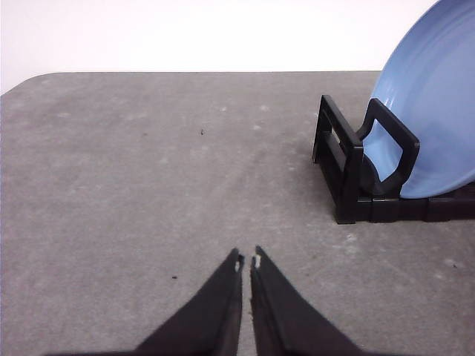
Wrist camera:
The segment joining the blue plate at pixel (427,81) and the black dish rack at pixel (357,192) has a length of 16.1 centimeters.
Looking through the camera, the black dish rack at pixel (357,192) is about 29.3 centimeters away.
